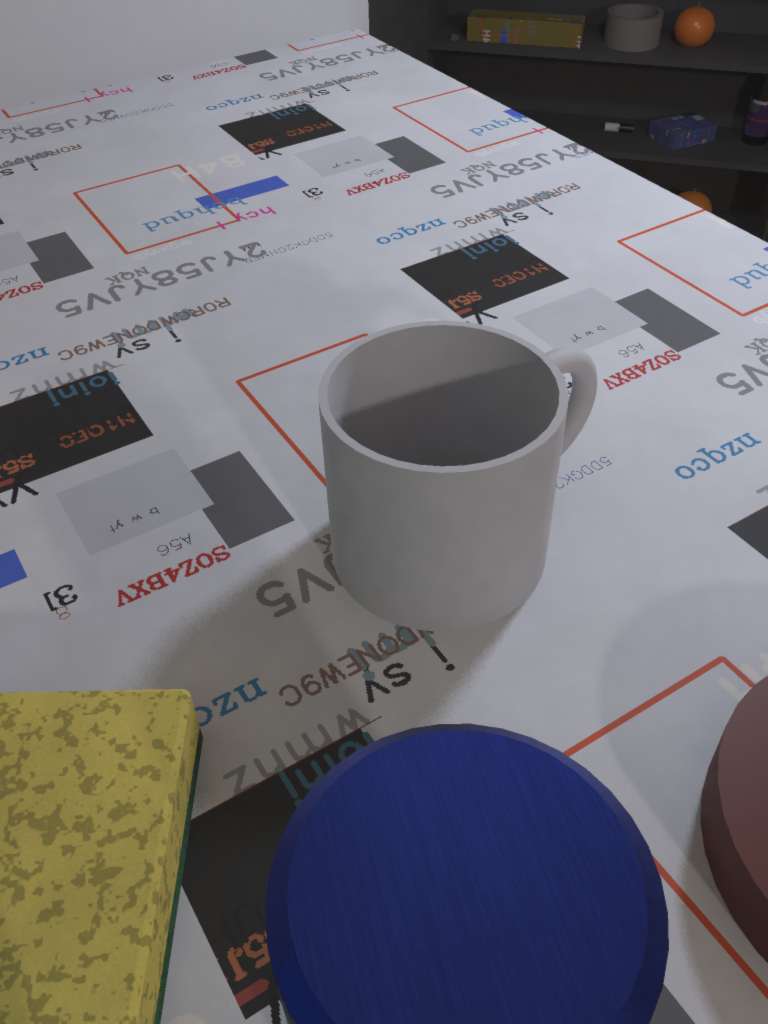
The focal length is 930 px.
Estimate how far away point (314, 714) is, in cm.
31.9
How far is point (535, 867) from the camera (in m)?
0.154
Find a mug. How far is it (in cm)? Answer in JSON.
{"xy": [446, 516], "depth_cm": 30.2}
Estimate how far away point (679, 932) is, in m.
0.264
